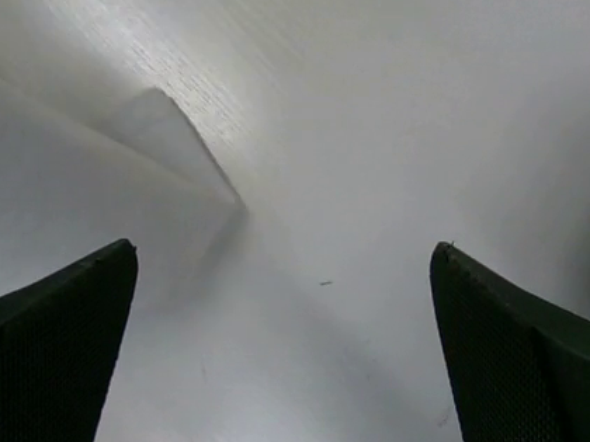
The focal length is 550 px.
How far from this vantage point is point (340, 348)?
367 mm

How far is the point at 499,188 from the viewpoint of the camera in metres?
0.362

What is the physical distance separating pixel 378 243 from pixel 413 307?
4.9 centimetres

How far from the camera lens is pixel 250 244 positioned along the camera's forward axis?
0.362 m

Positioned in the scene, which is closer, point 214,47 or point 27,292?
point 27,292

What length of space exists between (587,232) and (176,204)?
272 millimetres

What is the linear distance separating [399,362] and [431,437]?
0.054m

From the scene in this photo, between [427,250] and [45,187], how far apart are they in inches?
9.50

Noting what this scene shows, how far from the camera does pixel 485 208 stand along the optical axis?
1.191ft

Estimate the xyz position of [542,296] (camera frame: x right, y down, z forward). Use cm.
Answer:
(16.5, 5.0, 36.7)

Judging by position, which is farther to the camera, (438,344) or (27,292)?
(438,344)

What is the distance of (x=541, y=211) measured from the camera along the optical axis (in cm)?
36.4

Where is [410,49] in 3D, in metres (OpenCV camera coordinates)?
(0.077, -0.113, 0.356)

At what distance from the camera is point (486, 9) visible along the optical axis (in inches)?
13.99

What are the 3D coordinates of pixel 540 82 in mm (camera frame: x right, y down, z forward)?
(164, -93, 359)

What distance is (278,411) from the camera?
369 mm

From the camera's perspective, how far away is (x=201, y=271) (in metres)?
0.363

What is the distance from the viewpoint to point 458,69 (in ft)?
1.173

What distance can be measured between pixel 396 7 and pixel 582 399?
0.330m

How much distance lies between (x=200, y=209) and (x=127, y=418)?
0.474ft
